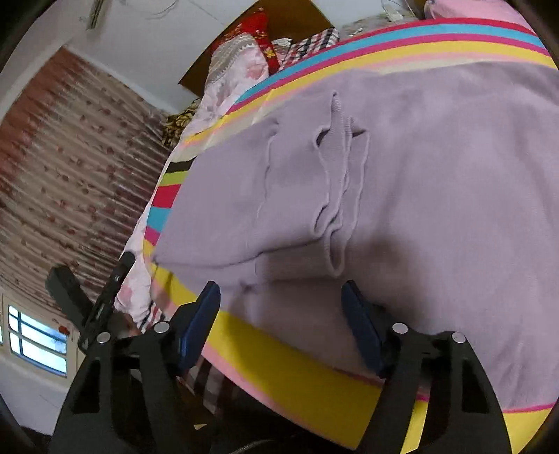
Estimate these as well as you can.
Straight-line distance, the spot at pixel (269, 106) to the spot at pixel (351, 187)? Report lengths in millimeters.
Roughly 285 millimeters
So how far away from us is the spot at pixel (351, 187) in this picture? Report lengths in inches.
Roughly 5.7 inches
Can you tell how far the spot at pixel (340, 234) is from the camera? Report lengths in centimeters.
Roughly 13.7 centimeters
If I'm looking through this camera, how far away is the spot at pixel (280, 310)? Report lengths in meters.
Roughly 0.151 meters
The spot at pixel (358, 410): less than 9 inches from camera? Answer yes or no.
Yes
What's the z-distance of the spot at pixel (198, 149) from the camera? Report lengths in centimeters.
Roughly 51.8 centimeters
